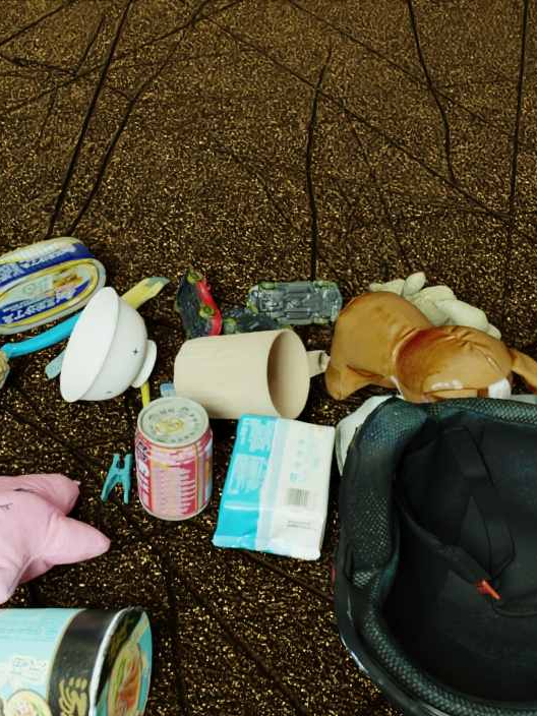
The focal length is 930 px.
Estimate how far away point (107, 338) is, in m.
0.889
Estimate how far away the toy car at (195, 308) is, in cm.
100.6
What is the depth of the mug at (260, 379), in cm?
89.7
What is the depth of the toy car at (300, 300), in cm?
102.8
